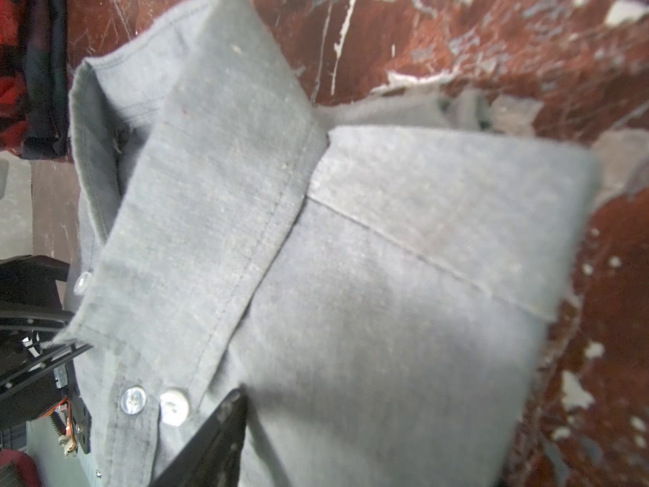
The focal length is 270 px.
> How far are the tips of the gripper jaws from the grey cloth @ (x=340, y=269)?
4.7 cm.
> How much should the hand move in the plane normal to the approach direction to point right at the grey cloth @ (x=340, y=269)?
Right 0.6 cm, up 4.7 cm.
